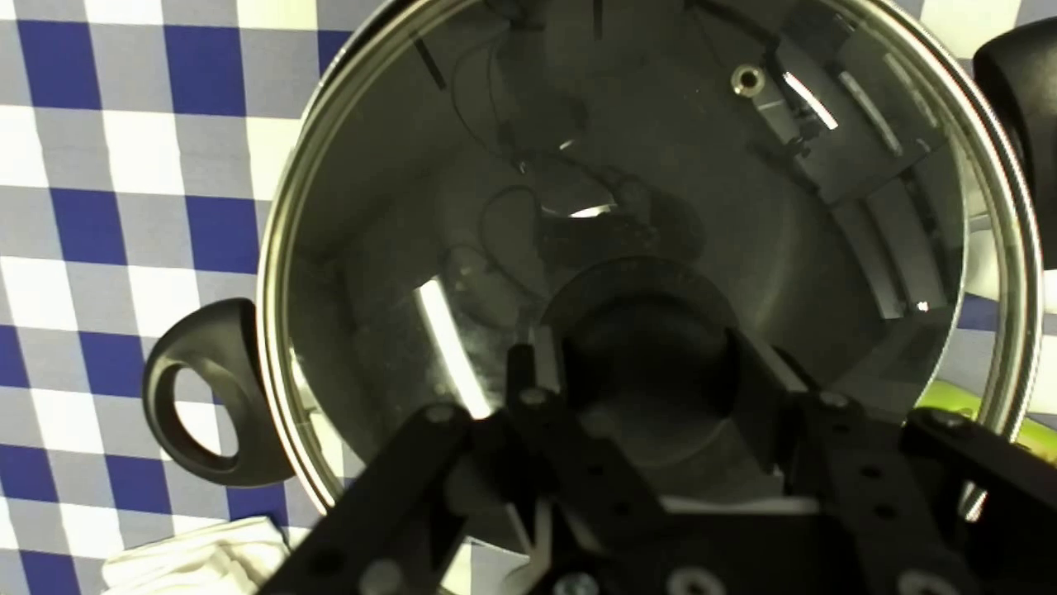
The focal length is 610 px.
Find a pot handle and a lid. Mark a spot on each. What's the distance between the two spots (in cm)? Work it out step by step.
Pot handle: at (207, 344), depth: about 24.3 cm
Lid: at (571, 158), depth: about 20.0 cm
Gap across the image: about 15.7 cm
Depth gap = 24.3 - 20.0 = 4.3 cm
Straight-line distance = sqrt(gap across the image^2 + depth gap^2) = sqrt(15.7^2 + 4.3^2) = 16.3 cm
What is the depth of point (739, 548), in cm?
9.0
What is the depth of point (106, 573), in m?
0.412
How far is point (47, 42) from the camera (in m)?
0.316
